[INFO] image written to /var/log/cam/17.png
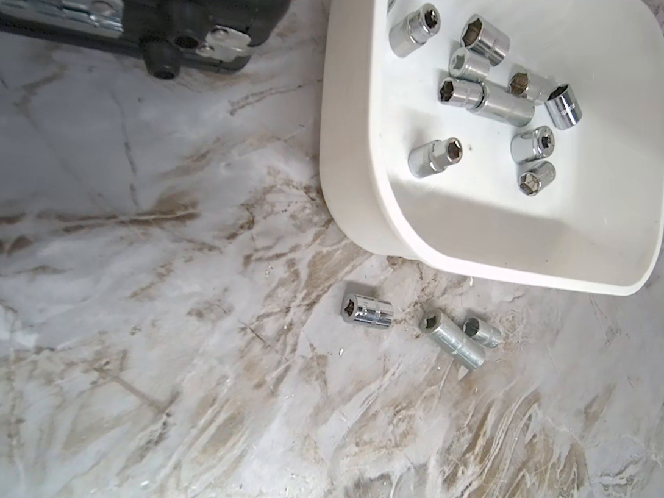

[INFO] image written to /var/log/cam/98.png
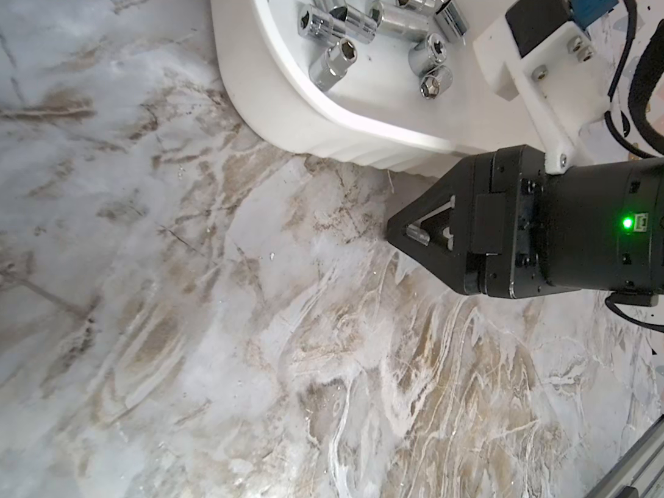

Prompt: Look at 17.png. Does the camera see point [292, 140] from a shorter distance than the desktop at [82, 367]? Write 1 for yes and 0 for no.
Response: 0

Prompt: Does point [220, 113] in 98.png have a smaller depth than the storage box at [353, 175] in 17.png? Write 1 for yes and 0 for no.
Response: 0

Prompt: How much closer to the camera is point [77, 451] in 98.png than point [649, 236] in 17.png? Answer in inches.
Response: 4.4 inches.

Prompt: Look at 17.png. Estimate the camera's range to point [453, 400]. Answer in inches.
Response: 10.2 inches.

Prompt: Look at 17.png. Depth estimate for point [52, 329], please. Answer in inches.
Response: 6.2 inches.

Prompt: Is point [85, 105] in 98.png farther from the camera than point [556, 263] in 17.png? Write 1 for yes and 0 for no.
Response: 0

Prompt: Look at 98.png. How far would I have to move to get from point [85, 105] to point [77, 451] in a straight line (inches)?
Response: 5.2 inches.

